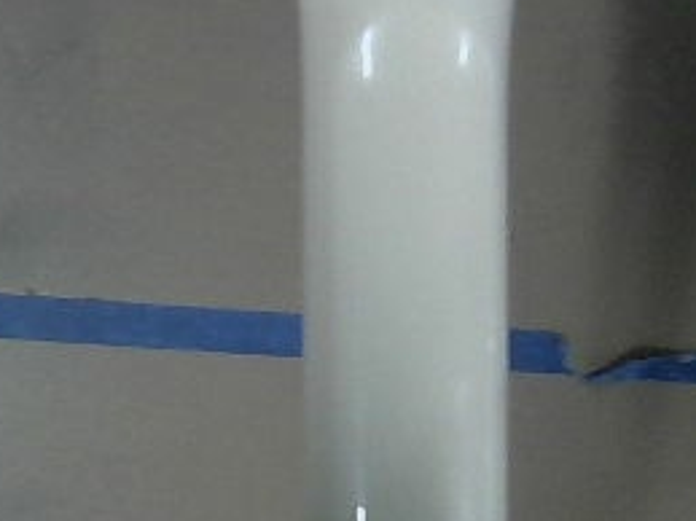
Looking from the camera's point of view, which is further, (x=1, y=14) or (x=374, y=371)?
(x=1, y=14)

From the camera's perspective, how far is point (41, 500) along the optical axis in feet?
0.893

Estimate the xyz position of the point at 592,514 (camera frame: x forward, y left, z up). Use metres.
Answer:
(0.287, -0.056, -0.059)

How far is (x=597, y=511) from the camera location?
0.287 metres

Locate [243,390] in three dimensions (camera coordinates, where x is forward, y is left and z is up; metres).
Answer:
(0.270, 0.023, -0.028)

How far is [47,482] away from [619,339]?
0.130 m

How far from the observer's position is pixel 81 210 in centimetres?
25.4

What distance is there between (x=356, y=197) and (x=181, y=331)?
137 millimetres

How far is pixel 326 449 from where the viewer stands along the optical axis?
0.137m

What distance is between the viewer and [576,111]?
25.9 centimetres

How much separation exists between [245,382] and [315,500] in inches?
5.21

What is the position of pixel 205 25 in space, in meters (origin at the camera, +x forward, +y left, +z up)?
(0.246, 0.028, 0.046)

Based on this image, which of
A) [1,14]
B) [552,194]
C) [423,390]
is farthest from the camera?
[552,194]

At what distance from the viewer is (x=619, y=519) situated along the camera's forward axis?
0.945 feet

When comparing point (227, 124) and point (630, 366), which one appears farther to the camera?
point (630, 366)

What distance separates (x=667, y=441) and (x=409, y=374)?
6.51 inches

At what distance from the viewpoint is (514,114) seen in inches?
10.16

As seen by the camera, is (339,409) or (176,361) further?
(176,361)

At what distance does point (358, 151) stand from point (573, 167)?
0.137 metres

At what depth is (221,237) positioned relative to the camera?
0.850 feet

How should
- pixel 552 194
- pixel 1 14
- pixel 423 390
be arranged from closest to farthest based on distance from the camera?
pixel 423 390 < pixel 1 14 < pixel 552 194

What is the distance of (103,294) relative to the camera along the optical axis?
0.853 feet

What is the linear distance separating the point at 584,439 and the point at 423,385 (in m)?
0.156
